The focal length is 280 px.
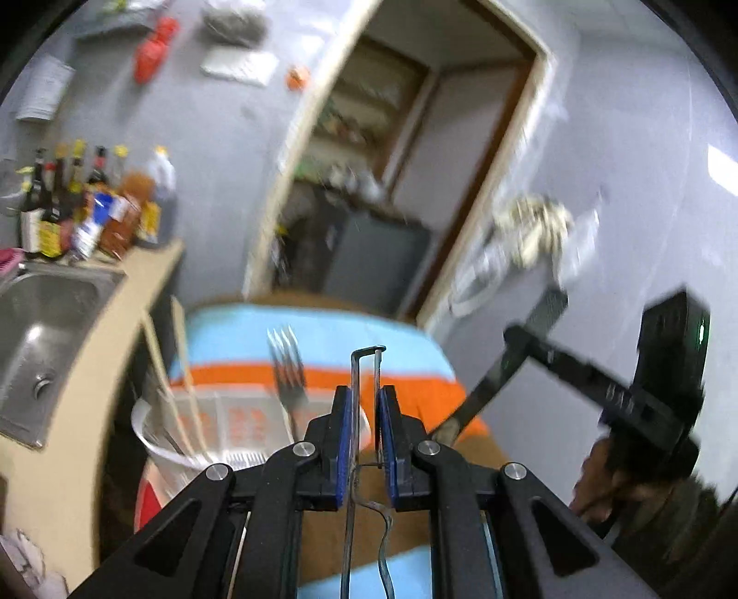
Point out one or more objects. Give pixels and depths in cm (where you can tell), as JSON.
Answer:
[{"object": "steel sink", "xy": [42, 331]}, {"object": "white utensil holder", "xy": [222, 424], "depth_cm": 22.1}, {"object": "thin wire utensil", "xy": [366, 369]}, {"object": "fork", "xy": [289, 369], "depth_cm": 21.6}]

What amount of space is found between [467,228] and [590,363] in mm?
996

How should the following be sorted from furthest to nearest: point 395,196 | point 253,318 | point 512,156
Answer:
point 395,196
point 512,156
point 253,318

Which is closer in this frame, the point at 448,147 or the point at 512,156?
the point at 512,156

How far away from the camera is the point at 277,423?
245 millimetres

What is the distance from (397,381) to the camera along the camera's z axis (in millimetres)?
504

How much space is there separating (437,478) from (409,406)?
16.10 inches

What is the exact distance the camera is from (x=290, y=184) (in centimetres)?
182.1

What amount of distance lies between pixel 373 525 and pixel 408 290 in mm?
1361

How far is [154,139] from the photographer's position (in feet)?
1.476

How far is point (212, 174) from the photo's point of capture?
0.578 metres

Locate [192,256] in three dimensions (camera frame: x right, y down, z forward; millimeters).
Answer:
(-484, -180, 678)

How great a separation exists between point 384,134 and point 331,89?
1.793 feet

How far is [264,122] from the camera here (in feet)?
1.800

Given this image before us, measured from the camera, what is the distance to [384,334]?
60.7cm

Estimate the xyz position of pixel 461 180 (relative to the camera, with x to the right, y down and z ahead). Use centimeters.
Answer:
(49.5, -71.6, 126.6)

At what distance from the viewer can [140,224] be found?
48.8 centimetres

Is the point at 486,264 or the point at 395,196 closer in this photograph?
the point at 486,264
